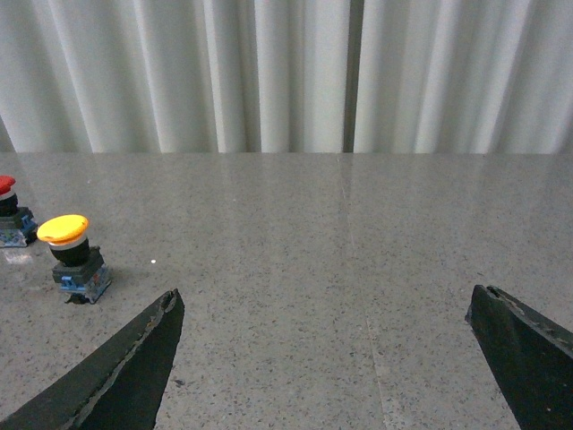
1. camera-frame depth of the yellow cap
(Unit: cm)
28.6
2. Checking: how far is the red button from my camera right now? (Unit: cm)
38.0
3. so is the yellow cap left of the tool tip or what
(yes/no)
Yes.
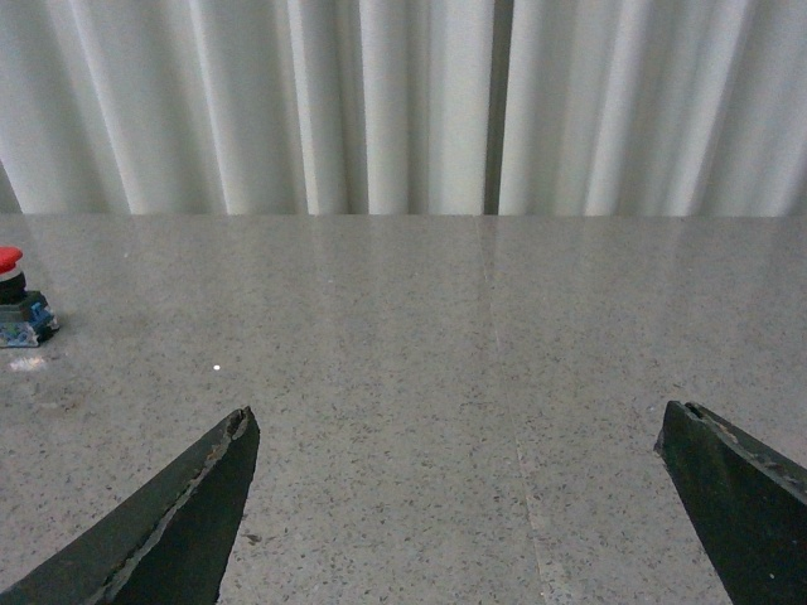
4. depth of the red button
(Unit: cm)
38.0
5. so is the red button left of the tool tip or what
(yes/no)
Yes.
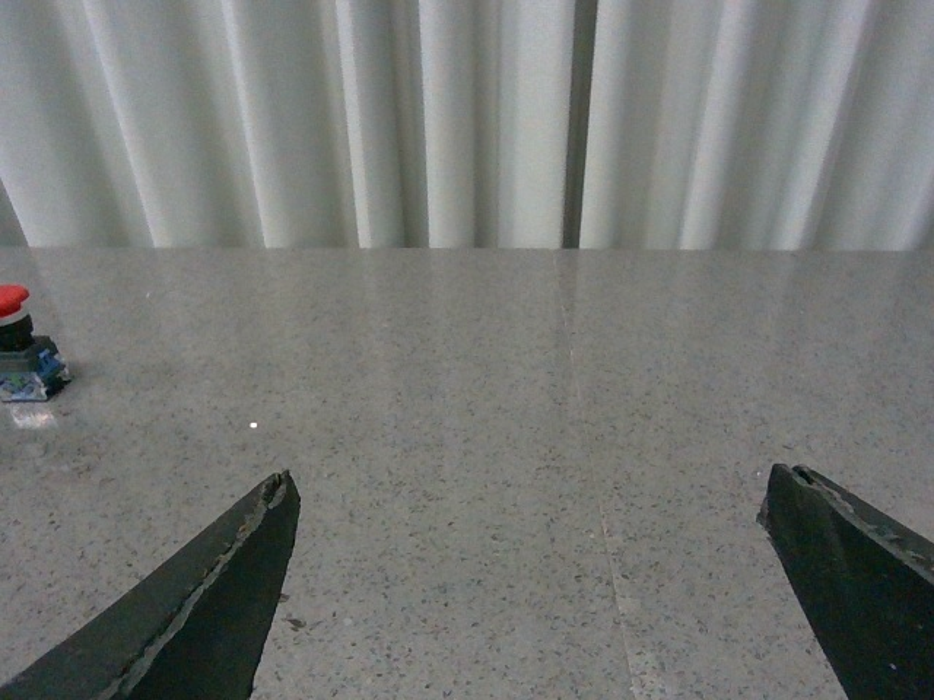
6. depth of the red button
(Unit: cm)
38.1
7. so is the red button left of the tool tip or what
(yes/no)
Yes.
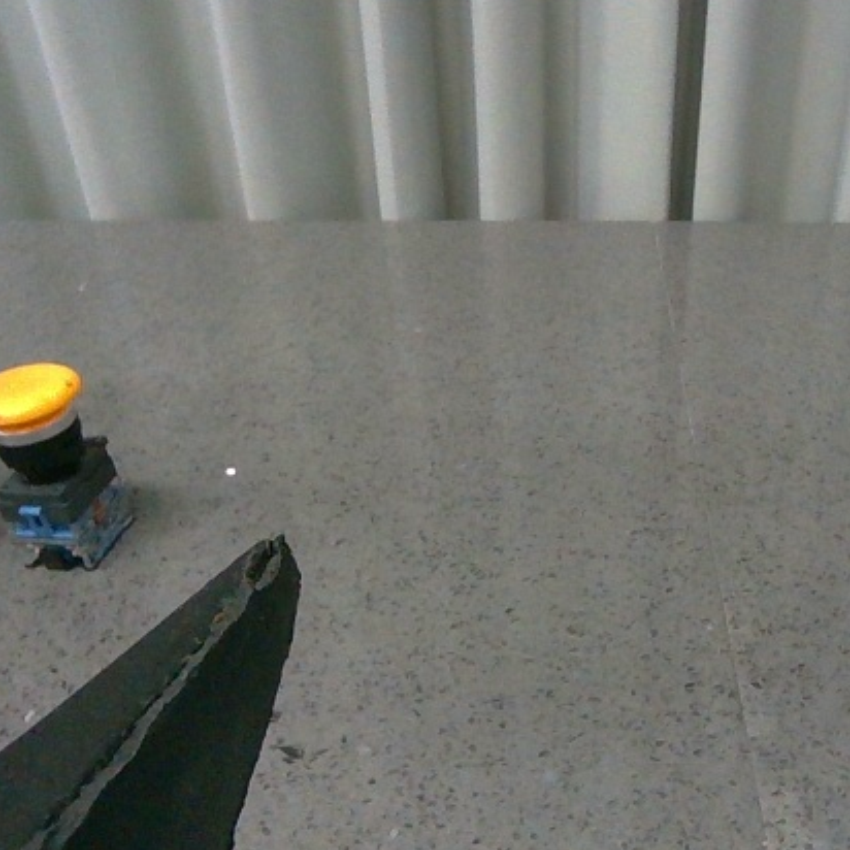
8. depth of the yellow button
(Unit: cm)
28.4
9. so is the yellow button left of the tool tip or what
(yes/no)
Yes.
